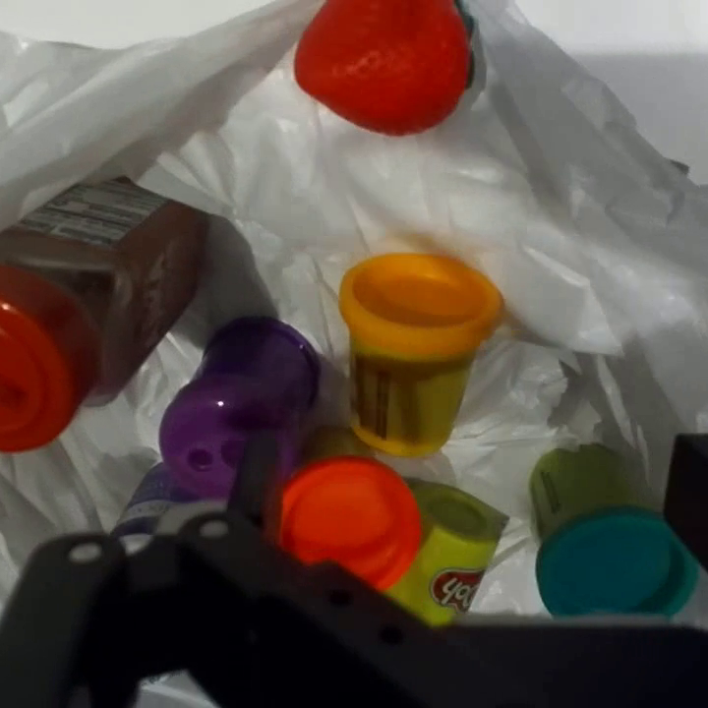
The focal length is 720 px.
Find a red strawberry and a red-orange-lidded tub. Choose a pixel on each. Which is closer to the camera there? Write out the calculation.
Red strawberry: at (387, 69), depth ≈ 17.7 cm
Red-orange-lidded tub: at (350, 521), depth ≈ 23.3 cm
Depths: 17.7 < 23.3
Answer: red strawberry
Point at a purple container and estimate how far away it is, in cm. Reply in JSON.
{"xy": [245, 403], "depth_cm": 22.5}
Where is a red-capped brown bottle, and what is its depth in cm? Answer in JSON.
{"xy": [53, 315], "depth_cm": 16.5}
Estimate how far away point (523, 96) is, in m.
0.194
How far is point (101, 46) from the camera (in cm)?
23.3
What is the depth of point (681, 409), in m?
0.212
